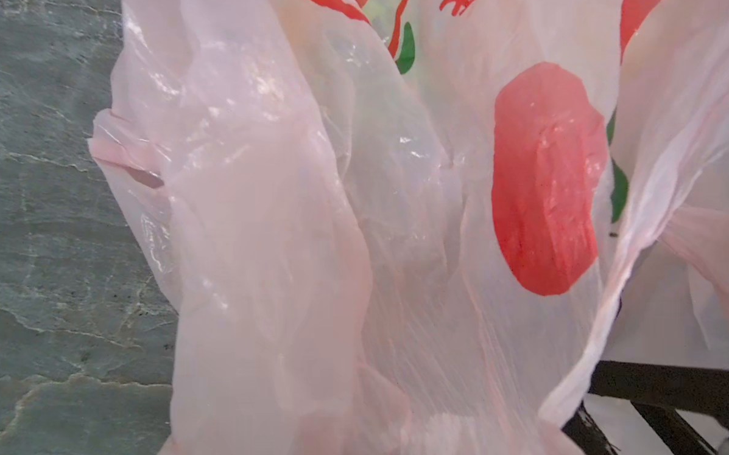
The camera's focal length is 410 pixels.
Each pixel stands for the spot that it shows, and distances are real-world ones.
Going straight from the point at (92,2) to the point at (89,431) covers 0.176 m.
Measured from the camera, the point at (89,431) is 0.159 m away.
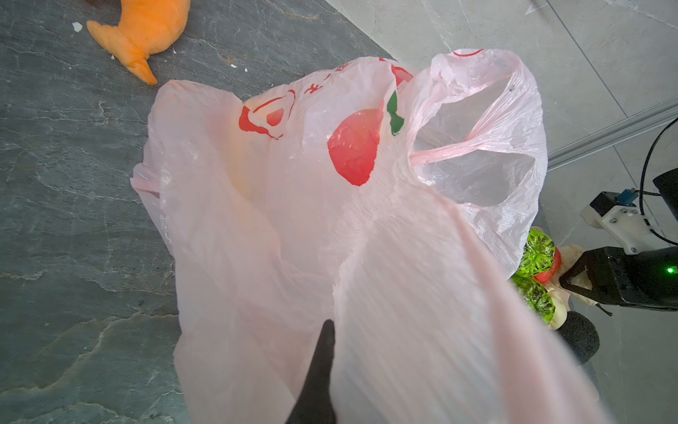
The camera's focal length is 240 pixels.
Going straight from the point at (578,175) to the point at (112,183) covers 1.017 m.
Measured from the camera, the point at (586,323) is 0.373 m away.
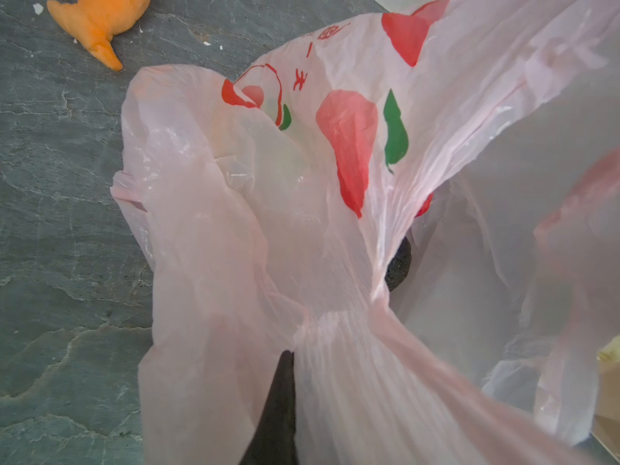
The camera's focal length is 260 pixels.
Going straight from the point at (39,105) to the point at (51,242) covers 0.099 m.
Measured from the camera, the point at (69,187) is 0.175 m away.
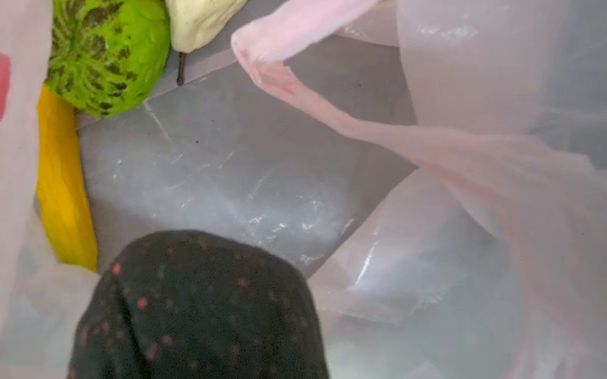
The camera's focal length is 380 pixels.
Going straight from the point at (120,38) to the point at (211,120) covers 0.073 m.
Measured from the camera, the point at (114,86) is 0.174 m away.
